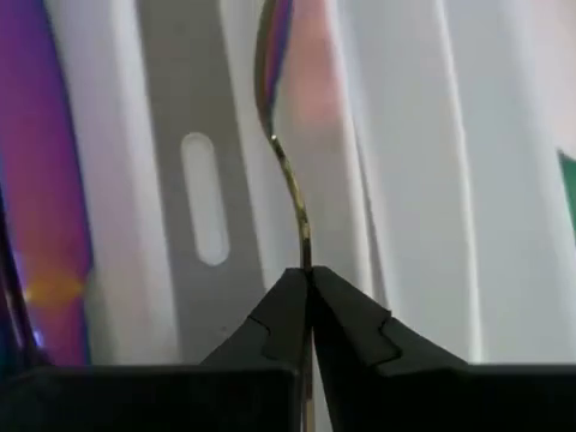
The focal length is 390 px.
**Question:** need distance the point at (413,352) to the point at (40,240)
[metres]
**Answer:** About 0.084 m.

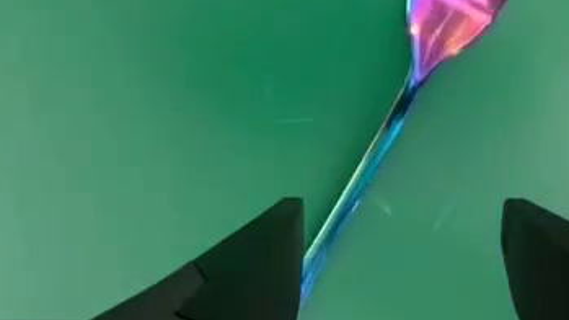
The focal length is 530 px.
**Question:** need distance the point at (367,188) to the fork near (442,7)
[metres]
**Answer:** About 0.050 m.

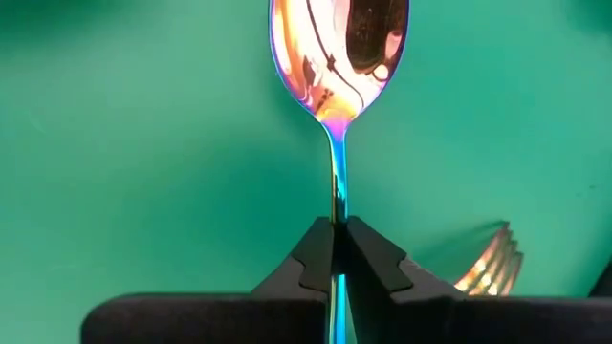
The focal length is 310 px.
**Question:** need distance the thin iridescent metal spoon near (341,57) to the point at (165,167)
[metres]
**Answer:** About 0.073 m.

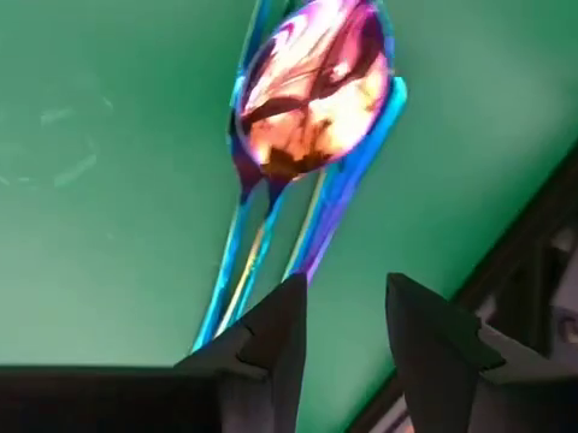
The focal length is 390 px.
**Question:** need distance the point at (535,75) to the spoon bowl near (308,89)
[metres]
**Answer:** About 0.083 m.

